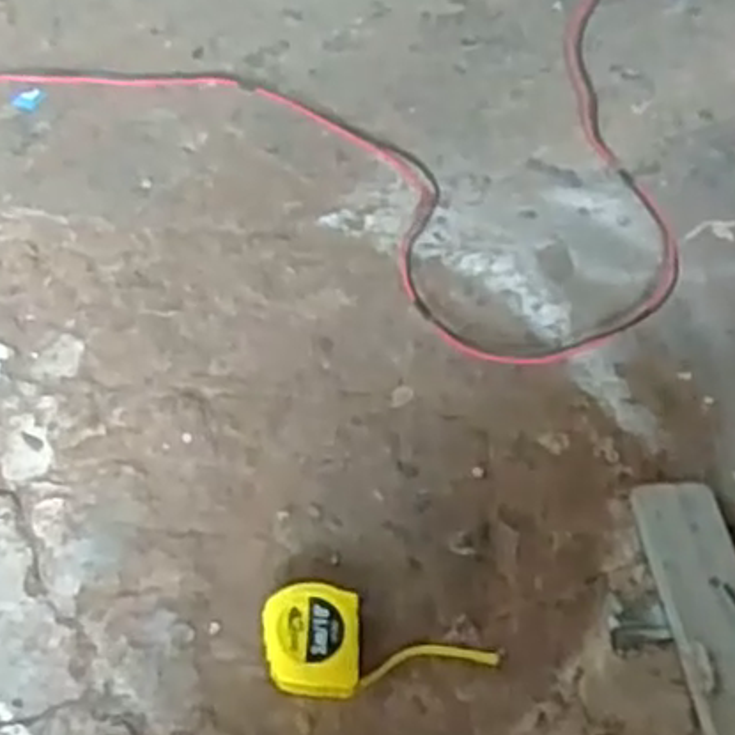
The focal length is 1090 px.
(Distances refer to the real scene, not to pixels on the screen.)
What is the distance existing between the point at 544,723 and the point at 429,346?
11.44 inches

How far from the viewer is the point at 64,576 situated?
74.0cm

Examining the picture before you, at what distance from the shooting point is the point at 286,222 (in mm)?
930

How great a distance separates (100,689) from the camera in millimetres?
694

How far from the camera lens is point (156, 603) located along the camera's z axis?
732mm

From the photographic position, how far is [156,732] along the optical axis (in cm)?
67.9

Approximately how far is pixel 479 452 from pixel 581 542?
93mm

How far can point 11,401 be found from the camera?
821 mm

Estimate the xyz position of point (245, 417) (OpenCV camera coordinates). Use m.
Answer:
(-0.092, 0.037, 0.818)

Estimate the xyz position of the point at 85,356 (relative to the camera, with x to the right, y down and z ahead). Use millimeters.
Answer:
(-223, -8, 848)

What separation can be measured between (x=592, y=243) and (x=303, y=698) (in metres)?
0.433

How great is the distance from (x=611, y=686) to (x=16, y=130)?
2.276 ft

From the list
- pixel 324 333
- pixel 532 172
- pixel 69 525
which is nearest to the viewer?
pixel 69 525

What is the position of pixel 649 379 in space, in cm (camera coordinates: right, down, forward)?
(20.4, 0.7, 82.7)

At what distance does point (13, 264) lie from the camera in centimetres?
89.7

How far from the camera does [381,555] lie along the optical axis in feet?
2.469

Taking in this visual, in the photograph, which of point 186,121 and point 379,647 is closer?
point 379,647

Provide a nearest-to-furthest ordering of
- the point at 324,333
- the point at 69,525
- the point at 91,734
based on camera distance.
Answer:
the point at 91,734, the point at 69,525, the point at 324,333

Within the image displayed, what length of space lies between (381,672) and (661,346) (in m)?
0.327

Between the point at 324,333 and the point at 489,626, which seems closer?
the point at 489,626

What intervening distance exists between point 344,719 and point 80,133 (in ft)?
1.905

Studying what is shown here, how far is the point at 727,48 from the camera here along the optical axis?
1.042 metres

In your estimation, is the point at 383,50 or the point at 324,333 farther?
the point at 383,50
